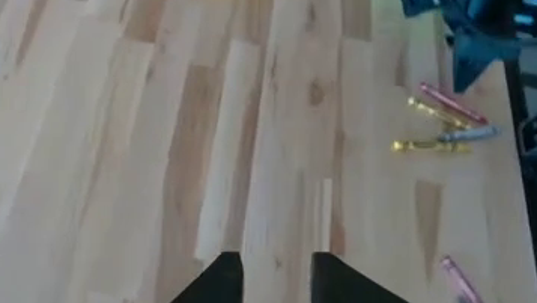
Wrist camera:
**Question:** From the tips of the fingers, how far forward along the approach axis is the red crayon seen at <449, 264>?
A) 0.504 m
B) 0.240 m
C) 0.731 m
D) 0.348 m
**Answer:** D

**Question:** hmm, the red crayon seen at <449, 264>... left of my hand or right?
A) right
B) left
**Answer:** A

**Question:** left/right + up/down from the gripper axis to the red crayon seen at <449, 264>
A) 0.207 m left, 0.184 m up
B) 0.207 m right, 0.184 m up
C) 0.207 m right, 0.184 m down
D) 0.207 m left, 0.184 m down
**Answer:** C

